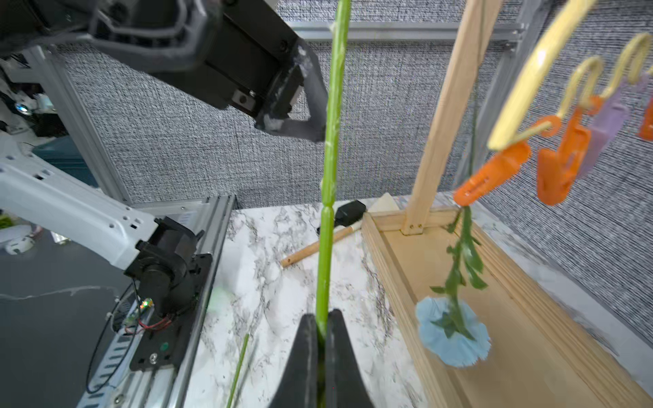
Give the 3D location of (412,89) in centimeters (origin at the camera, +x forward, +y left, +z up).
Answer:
(58.7, -24.2, 26.2)

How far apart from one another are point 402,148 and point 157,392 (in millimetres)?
699

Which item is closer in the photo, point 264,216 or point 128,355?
point 128,355

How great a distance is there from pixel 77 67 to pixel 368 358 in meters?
0.76

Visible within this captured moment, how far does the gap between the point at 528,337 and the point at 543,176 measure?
0.34m

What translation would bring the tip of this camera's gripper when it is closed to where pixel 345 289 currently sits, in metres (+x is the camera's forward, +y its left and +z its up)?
(0.344, -0.051, -0.112)

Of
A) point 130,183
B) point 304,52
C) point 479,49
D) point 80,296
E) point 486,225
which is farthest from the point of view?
point 130,183

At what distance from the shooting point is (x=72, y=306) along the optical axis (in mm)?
408

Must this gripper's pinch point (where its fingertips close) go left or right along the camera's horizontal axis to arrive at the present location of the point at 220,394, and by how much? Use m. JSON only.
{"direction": "left", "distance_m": 0.134}

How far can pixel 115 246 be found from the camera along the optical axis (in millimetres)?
299

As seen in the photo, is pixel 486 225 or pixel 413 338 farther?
pixel 486 225

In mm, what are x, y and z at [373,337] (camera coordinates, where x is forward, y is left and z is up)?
(369, -88, -209)

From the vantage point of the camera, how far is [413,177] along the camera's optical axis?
28.45 inches

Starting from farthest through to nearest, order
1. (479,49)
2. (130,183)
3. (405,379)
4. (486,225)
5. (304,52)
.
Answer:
1. (130,183)
2. (486,225)
3. (479,49)
4. (405,379)
5. (304,52)

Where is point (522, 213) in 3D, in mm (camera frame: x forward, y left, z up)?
(576, -515, -35)

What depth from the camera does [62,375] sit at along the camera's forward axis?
12.89 inches

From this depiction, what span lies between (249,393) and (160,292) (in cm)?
18.6

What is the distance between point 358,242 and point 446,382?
0.29m

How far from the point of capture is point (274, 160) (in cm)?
64.0

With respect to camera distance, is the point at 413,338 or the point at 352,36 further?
the point at 352,36

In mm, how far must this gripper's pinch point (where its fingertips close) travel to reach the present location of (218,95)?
146

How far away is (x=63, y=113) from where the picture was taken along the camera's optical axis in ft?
1.61

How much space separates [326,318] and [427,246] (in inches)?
20.22

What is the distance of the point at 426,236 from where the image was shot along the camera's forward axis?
0.55m

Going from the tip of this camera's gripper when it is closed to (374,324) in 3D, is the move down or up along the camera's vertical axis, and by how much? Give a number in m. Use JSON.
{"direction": "down", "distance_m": 0.147}

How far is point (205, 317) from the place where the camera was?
0.40 m

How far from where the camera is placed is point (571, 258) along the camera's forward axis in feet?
1.59
